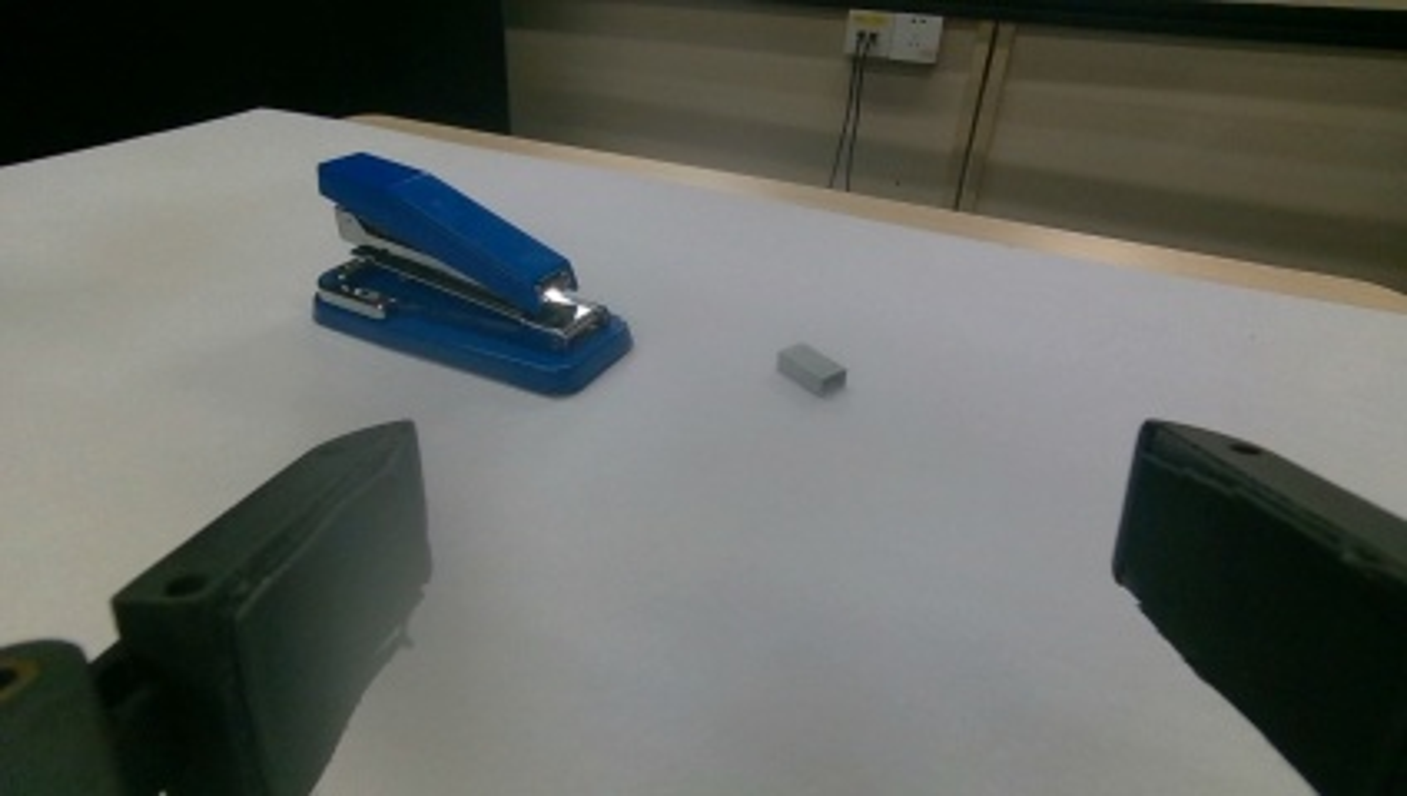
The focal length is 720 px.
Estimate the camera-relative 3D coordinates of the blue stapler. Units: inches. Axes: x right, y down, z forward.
[-3.7, -1.6, 10.8]
